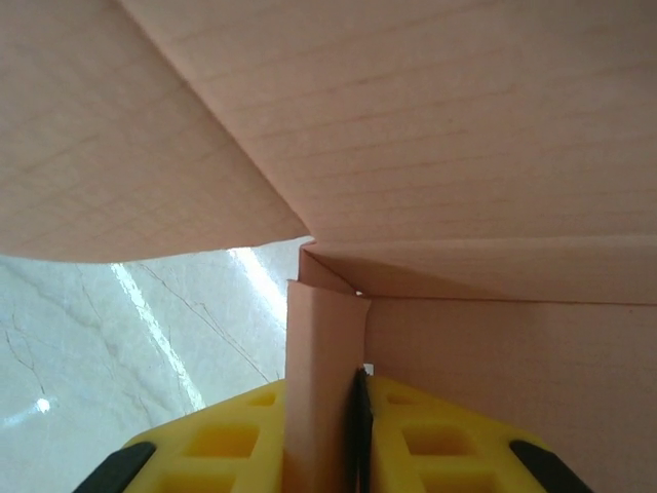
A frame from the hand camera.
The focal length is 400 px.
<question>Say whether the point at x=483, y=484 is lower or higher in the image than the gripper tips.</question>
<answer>Lower</answer>
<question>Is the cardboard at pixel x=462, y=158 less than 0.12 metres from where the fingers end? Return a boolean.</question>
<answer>True</answer>
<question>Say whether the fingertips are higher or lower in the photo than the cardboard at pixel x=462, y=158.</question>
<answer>Lower</answer>
